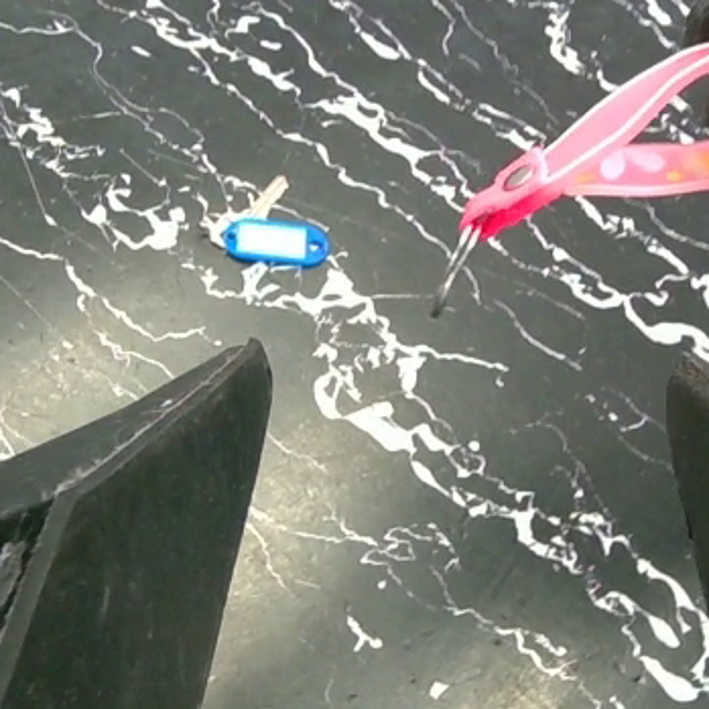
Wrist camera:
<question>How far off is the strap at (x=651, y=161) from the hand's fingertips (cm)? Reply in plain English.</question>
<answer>Right now, the strap at (x=651, y=161) is 5.8 centimetres from the gripper tips.</answer>
